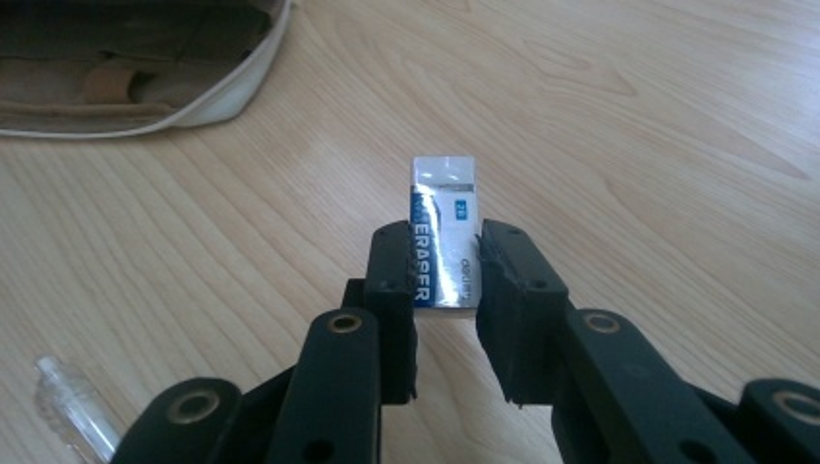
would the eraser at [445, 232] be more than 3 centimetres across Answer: No.
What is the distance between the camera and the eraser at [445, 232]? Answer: The eraser at [445, 232] sits about 3.8 inches away.
